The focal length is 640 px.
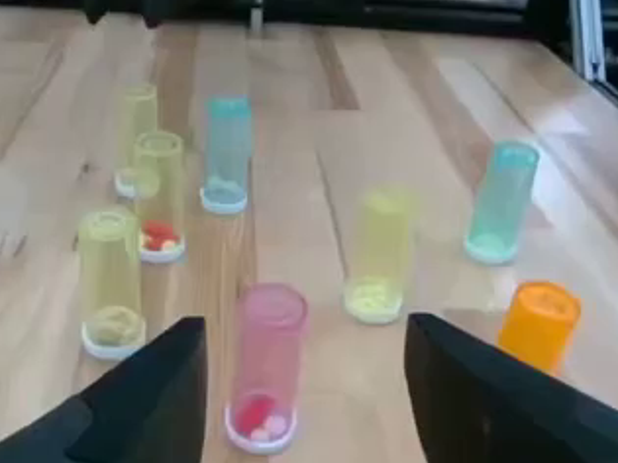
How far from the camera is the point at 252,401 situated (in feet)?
0.730

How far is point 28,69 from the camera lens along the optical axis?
49.0cm

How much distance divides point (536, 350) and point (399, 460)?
63mm

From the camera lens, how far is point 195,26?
2.035ft

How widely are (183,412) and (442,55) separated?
1.943ft

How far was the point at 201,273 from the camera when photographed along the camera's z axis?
30.9 centimetres

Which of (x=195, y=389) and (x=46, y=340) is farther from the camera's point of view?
(x=46, y=340)

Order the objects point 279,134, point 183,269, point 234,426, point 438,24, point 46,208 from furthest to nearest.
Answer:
point 438,24 > point 279,134 > point 46,208 > point 183,269 > point 234,426

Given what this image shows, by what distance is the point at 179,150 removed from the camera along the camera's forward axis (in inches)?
11.32

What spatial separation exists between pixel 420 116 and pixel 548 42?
0.276 m

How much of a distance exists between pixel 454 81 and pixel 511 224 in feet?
0.878

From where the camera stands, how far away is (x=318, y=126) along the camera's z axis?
0.464m

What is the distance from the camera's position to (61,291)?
28.4cm

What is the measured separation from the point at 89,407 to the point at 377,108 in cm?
45.5

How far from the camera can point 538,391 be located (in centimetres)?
7.8

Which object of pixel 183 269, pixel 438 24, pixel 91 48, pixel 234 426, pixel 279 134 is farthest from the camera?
pixel 438 24

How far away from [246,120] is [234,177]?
36mm

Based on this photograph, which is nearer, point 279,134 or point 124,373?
point 124,373

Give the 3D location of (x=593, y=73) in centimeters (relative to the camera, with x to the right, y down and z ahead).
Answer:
(26.7, -14.9, 62.3)

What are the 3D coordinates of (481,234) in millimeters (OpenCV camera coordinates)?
(91, 2, 346)

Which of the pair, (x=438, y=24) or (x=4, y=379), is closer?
(x=4, y=379)

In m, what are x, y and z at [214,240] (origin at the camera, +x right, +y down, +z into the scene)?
(-0.050, 0.005, 0.333)

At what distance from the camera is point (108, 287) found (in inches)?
9.52
